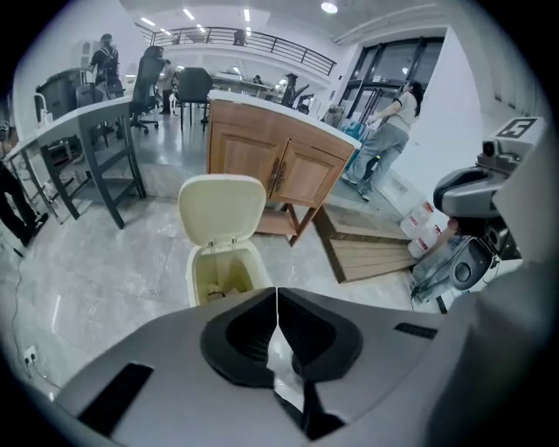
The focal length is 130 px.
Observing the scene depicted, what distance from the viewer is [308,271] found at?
870mm

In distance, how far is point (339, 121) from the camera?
12.438ft

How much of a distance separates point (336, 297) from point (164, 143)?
2.06m

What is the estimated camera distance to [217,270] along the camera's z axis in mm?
484

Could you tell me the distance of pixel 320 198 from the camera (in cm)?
65.4

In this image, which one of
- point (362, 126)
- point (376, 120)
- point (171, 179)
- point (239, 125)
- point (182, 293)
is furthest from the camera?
point (376, 120)

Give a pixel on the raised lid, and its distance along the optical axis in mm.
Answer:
(222,208), 270 mm

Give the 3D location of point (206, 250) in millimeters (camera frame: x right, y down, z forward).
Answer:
(-203, 78, 356)

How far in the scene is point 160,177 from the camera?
78.2 centimetres

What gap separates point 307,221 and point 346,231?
437 millimetres

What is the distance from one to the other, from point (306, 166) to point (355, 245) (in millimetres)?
927

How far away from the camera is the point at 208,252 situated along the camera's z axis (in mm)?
358

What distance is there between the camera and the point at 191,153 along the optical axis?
0.96 metres

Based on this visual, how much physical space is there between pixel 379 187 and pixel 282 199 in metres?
2.58

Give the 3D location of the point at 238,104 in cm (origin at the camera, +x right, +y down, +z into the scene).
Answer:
(-11.5, -37.3, 31.8)

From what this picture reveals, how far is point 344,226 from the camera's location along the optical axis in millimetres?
1038

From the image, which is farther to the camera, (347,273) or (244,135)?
(347,273)
